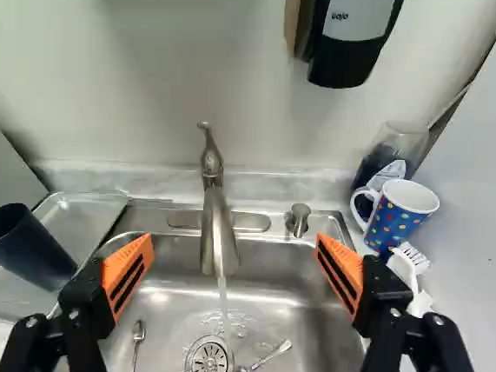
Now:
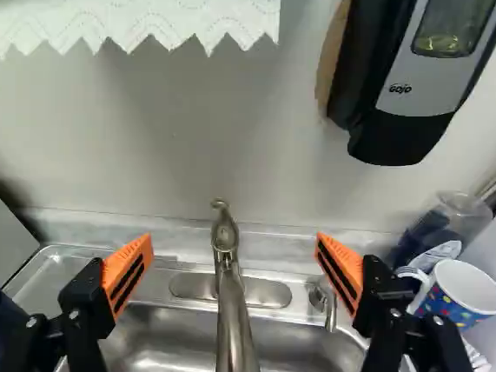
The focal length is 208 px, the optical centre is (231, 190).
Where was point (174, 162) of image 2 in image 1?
[165, 106]
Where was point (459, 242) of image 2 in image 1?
[403, 162]
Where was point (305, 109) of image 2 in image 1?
[276, 48]
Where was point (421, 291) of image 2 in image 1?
[373, 206]
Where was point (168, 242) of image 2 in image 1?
[163, 186]
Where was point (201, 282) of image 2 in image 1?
[195, 216]
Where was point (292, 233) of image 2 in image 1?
[271, 172]
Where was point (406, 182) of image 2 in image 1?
[365, 117]
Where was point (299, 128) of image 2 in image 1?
[272, 67]
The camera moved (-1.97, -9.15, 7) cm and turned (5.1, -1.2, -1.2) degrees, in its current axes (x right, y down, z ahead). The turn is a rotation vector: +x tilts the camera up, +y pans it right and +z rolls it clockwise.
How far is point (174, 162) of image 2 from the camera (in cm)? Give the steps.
In image 1: (165, 106)
Lens distortion: small
With the camera's turn undone = (165, 106) rotated by (-5.1, 1.2, 1.2) degrees = (173, 126)
Shift in y = 126 - 162 = -36 px
Pixels from centre = 126 - 190 = -64 px
Depth = (focal length * move down - pixels from centre * move ahead) / shift = (208 * (-9.15) - (-64) * 7) / (-36) = (-1903.2 - (-448)) / (-36) = -1455.2 / (-36) = 40.4 cm
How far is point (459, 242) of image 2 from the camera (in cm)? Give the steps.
In image 1: (403, 162)
Lens distortion: too large to triangulate
Depth by eye ≈ 30.9 cm
